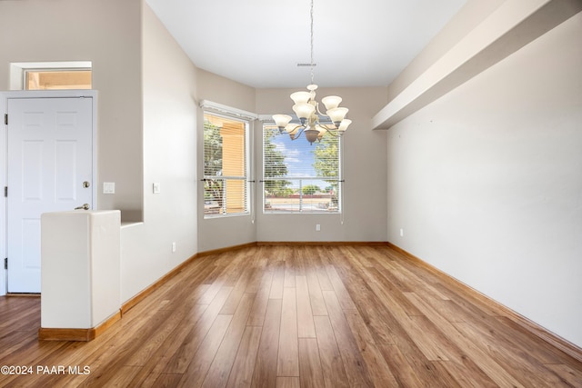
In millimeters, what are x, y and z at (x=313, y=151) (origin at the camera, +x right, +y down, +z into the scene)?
(434, -832, 5234)

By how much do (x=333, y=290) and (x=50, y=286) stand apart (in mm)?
2442

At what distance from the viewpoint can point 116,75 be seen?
272 centimetres

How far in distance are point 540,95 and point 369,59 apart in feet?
8.13

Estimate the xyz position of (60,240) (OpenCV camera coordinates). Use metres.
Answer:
(-1.68, 0.34, 1.95)

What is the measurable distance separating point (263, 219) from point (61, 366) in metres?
3.70

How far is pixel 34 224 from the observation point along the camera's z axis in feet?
9.07

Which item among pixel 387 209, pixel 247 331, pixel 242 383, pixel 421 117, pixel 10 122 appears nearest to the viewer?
pixel 242 383

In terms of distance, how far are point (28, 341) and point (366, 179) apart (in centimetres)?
487

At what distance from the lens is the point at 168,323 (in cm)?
221

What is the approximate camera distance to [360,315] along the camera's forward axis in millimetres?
2328

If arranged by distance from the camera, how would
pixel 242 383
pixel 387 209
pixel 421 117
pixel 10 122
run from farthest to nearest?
pixel 387 209, pixel 421 117, pixel 10 122, pixel 242 383

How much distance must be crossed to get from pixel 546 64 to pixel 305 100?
1.84m

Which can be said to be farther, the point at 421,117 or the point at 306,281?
the point at 421,117

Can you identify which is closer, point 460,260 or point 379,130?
point 460,260

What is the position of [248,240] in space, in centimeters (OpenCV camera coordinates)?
(-80, 87, 507)

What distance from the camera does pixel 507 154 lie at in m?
2.38

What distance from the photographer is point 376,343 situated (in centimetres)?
191

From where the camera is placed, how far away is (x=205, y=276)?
3.38 m

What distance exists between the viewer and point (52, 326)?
197cm

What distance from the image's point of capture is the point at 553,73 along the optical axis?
1956mm

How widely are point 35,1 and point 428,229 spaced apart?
5257 millimetres
